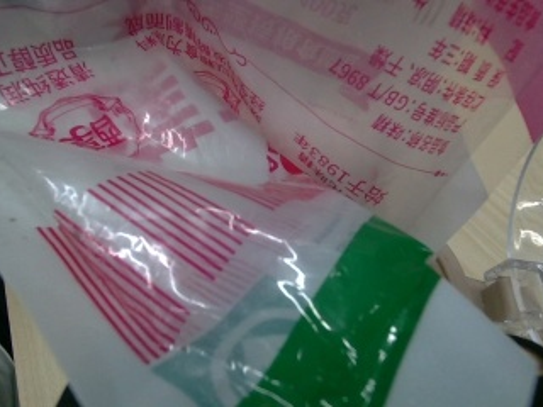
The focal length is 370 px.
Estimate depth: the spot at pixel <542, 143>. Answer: 25.9 cm.
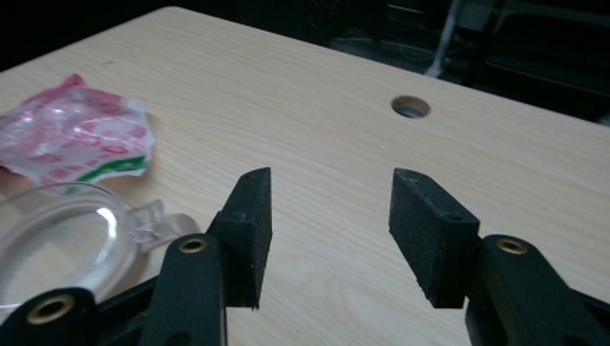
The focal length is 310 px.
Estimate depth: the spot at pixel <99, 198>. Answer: 18.4 cm.
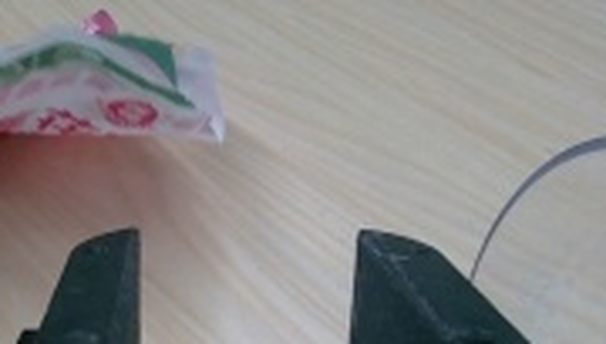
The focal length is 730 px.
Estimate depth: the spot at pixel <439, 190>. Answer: 36.6 cm.
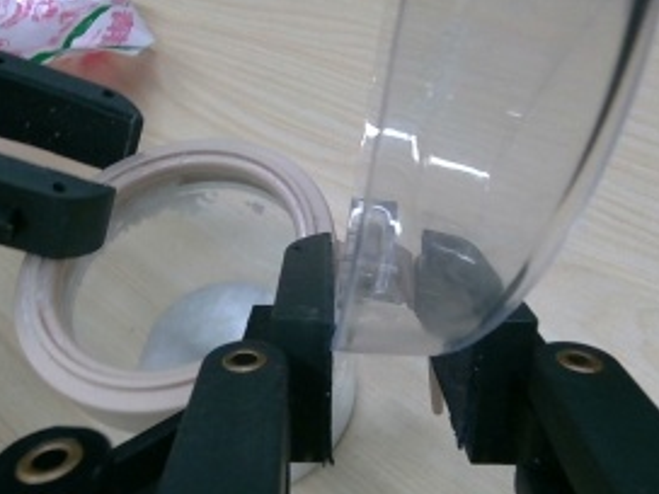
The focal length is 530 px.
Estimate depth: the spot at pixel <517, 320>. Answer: 7.5 cm.
